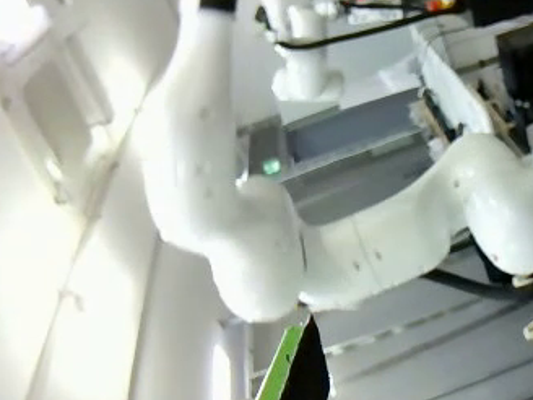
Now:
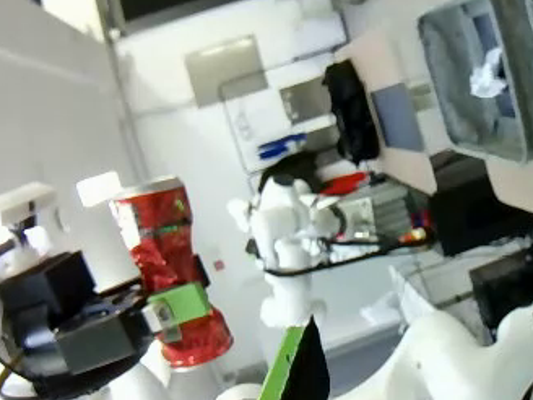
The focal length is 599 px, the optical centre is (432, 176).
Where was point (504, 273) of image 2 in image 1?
[532, 41]
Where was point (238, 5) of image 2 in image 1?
out of view
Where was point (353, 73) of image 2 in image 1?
out of view
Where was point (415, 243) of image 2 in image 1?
[443, 10]
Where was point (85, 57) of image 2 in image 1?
out of view
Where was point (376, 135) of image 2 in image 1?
out of view
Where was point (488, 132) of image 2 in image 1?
out of view
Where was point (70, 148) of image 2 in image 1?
out of view
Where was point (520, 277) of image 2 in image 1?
out of view
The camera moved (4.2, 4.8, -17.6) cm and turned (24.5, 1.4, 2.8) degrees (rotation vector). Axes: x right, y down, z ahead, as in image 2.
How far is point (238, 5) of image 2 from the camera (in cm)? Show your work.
In image 1: out of view, so can't triangulate
Depth ≈ 523.6 cm
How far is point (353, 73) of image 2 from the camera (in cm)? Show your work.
In image 1: out of view, so can't triangulate
Depth ≈ 238.5 cm
